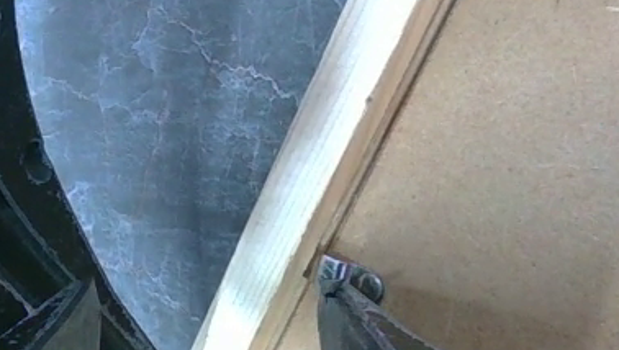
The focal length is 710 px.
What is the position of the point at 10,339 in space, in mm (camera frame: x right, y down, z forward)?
(-45, 25, 100)

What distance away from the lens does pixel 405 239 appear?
0.144 metres

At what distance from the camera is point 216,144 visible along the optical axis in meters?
0.190

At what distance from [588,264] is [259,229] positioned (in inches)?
2.61

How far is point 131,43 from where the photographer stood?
0.694ft

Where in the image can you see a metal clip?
(349, 278)

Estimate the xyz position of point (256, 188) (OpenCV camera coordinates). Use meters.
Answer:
(-0.014, 0.004, 0.181)

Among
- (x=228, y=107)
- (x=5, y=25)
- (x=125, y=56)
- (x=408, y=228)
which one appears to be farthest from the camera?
(x=125, y=56)

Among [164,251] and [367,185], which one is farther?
[164,251]

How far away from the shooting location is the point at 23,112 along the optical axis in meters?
0.135

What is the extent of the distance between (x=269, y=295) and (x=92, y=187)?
0.315 feet

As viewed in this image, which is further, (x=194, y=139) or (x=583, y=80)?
(x=194, y=139)

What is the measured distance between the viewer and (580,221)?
12.6 cm

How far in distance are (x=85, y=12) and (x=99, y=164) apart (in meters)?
0.050

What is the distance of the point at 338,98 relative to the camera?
0.145 metres

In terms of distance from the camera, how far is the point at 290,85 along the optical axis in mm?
175

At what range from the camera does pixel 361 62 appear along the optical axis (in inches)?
5.56
